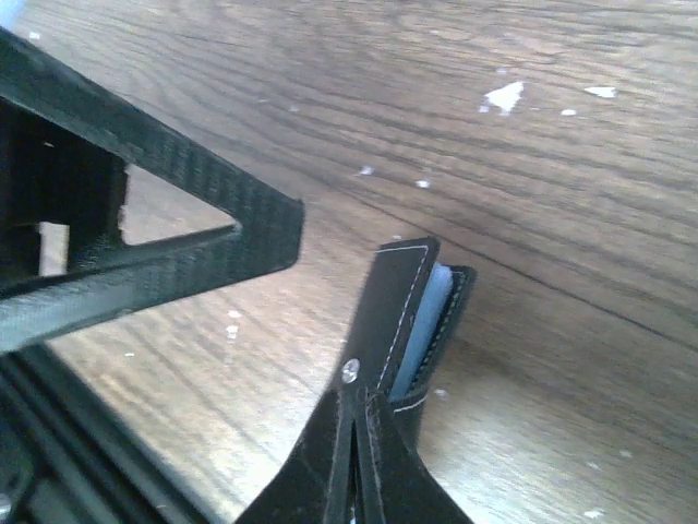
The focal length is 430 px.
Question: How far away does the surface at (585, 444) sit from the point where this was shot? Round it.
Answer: 17 centimeters

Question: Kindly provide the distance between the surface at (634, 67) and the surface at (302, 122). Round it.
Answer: 17 centimeters

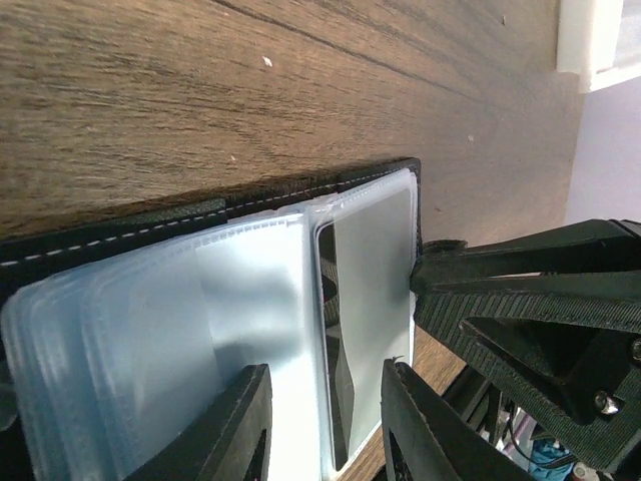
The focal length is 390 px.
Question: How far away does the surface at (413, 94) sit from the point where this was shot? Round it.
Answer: 15 centimeters

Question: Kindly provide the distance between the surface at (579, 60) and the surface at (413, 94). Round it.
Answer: 28 centimeters

